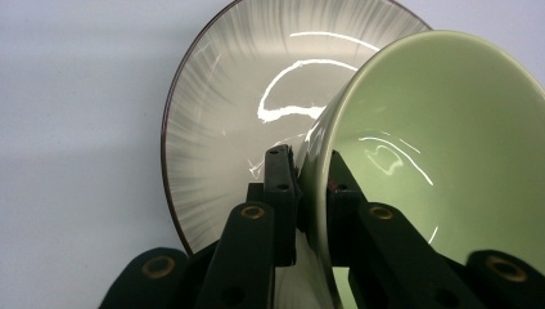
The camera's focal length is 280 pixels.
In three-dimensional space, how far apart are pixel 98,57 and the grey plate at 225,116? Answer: 6.8 cm
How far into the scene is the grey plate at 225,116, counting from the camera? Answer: 14.0 cm
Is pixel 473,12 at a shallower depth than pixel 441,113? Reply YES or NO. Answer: NO
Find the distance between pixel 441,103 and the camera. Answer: 11.2 cm
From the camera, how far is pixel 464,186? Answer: 12.8 cm
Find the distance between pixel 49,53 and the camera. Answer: 12.8 cm
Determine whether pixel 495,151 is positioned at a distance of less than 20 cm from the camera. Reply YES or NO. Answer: YES
